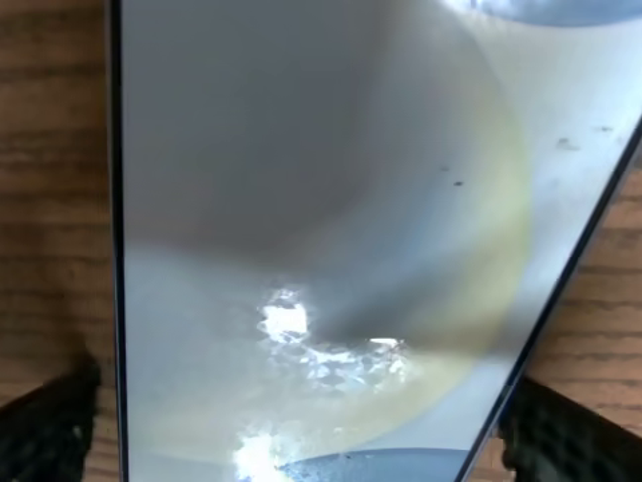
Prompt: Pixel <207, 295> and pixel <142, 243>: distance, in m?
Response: It comes to 0.015m.

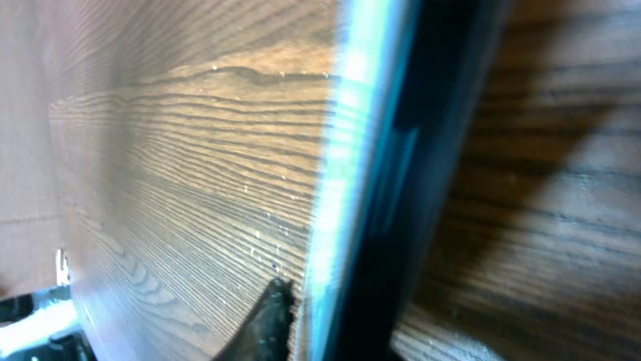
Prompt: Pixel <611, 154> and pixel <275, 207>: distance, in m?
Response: It comes to 0.112m.

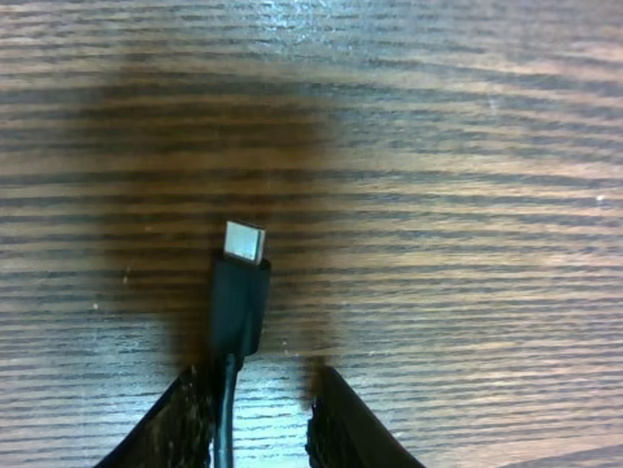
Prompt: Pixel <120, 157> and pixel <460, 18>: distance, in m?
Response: It comes to 0.070m.

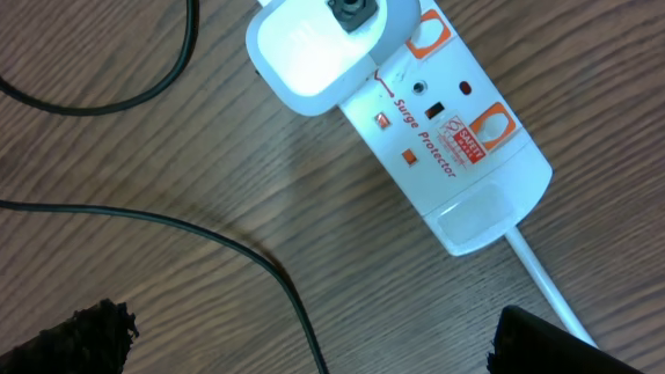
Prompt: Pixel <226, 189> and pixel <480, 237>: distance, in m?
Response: It comes to 0.147m.

